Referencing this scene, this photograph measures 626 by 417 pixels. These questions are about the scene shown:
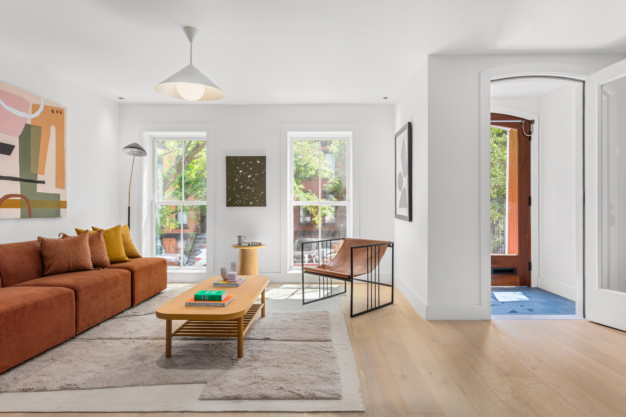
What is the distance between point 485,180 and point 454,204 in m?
0.37

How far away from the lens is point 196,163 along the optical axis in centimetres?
532

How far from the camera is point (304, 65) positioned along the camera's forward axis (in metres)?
3.73

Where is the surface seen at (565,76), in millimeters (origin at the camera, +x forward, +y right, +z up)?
(3496, 2442, 1280)

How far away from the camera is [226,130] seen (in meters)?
5.16

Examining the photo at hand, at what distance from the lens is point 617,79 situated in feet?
10.5

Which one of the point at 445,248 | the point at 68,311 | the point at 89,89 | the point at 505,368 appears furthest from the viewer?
the point at 89,89

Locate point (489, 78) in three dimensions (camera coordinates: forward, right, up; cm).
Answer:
(346, 169, 125)

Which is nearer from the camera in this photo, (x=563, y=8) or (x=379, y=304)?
(x=563, y=8)

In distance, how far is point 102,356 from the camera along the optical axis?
2566 mm

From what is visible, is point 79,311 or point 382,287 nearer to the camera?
point 79,311

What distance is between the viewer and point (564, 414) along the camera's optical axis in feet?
5.99

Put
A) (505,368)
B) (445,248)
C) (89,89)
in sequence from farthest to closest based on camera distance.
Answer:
1. (89,89)
2. (445,248)
3. (505,368)

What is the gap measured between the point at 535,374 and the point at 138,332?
2.98 meters

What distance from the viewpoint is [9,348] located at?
228cm

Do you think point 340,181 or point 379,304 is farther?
point 340,181

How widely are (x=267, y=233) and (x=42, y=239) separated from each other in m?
2.59

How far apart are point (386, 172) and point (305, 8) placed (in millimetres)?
2893

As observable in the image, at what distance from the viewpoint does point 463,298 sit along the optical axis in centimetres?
346

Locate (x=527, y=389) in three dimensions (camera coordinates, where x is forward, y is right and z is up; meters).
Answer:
(2.09, 1.24, -1.04)

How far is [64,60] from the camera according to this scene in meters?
3.62

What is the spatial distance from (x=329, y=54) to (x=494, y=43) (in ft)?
4.88

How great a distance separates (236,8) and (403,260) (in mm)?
3301
